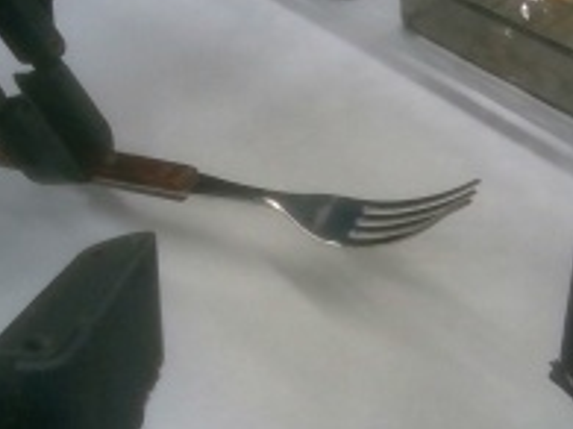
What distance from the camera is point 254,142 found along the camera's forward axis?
284 millimetres

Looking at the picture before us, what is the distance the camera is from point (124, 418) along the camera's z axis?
82 mm

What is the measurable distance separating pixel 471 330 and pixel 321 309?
0.168ft

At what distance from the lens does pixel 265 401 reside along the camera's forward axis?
20.6 centimetres

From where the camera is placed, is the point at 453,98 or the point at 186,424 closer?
the point at 186,424

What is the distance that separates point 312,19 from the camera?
337 mm

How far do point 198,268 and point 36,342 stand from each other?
17.6 cm

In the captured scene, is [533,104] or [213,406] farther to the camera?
[533,104]

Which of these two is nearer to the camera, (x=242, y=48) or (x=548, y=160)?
(x=548, y=160)

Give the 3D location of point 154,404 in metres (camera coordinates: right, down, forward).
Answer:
(-0.044, 0.063, 0.212)

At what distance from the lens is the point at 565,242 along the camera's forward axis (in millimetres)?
224

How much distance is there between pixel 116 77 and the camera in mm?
332

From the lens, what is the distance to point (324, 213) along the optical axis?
0.223 metres

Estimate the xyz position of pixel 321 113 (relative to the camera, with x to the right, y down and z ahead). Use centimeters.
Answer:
(1.6, -4.6, 28.9)

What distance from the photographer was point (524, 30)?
0.828 ft

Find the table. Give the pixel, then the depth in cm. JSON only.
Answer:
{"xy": [354, 374], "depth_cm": 20.6}

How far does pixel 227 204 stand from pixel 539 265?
4.82 inches

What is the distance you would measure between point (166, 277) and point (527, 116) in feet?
0.532
